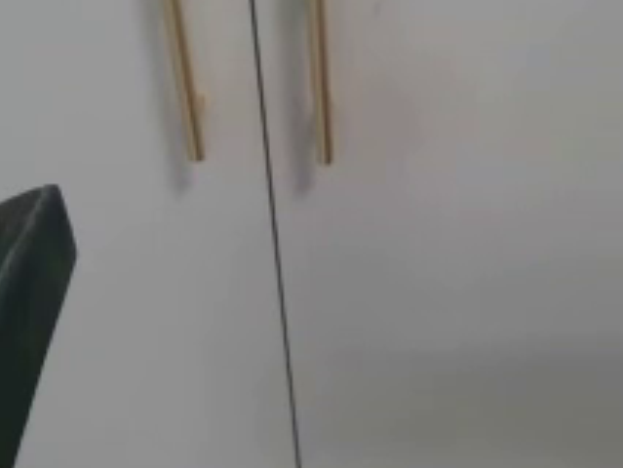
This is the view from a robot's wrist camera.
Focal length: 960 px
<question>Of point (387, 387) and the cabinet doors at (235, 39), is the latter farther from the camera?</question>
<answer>No</answer>
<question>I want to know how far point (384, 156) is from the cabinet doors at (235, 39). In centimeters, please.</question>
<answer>Around 11.8 cm</answer>
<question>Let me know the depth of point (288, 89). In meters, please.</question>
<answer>Around 0.570 m</answer>
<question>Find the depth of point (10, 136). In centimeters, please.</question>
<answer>Around 60.5 cm</answer>
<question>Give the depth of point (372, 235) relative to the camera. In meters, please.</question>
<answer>Around 0.642 m</answer>
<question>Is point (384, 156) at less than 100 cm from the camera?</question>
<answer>Yes</answer>
